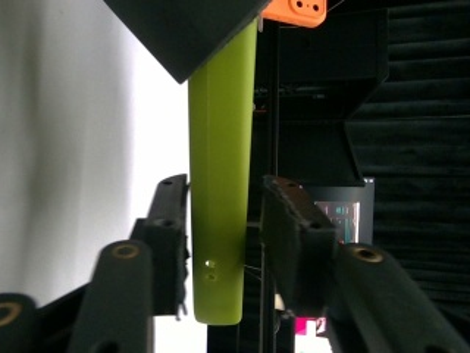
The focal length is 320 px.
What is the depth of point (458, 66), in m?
1.96
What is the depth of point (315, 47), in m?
1.42
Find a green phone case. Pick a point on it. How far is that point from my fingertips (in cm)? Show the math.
Where the fingertips would meet: at (218, 195), depth ~ 11.2 cm
Green phone case: at (222, 81), depth ~ 8.5 cm
Forward = object depth - fingertip depth = 8.5 - 11.2 = -2.7 cm
Right of the fingertips ~ -0.1 cm
Down from the fingertips ~ -3.2 cm
Distance = sqrt(forward**2 + right**2 + down**2) = sqrt((-2.7)**2 + (-0.1)**2 + (-3.2)**2) = 4.2 cm
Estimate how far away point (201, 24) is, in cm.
8.1
